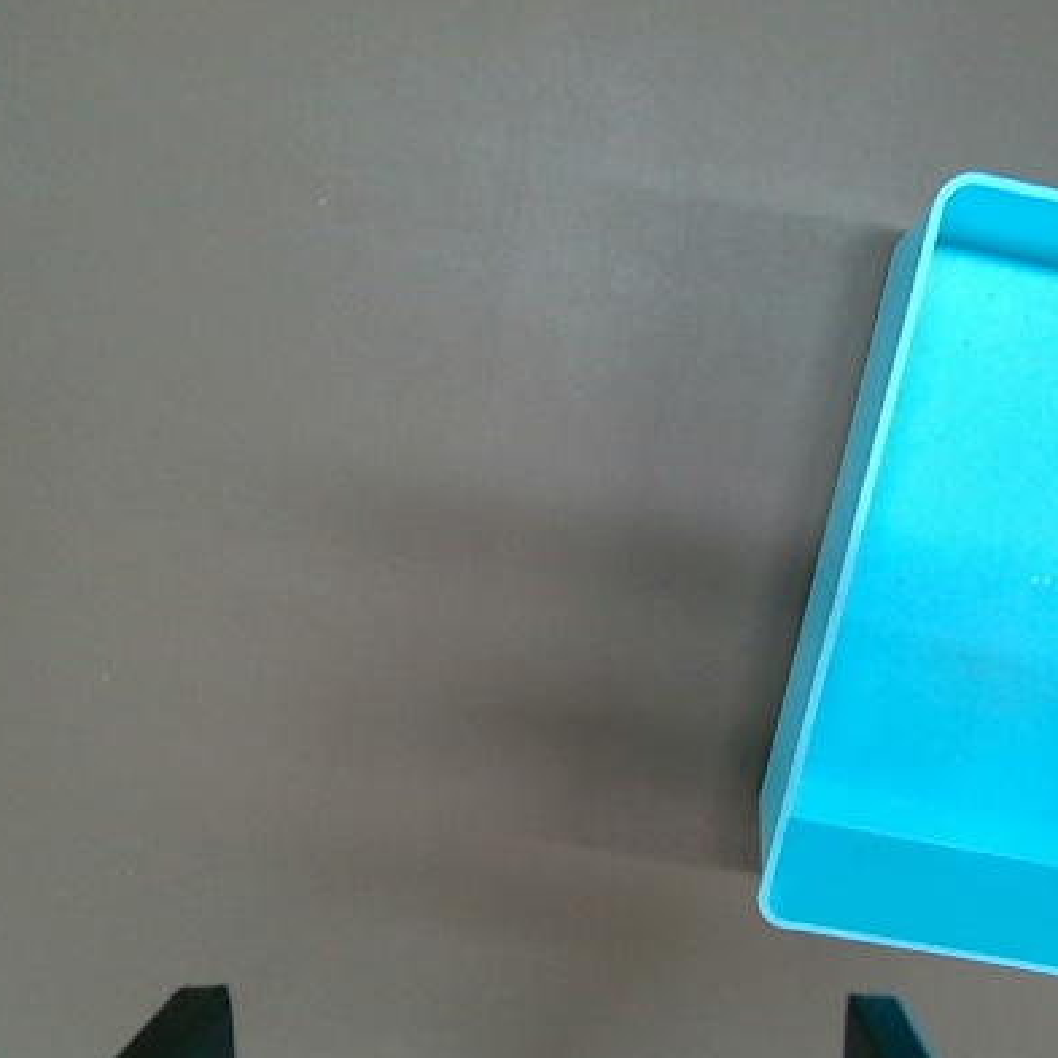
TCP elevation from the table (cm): 37.5
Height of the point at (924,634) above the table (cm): 0.0
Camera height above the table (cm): 51.7
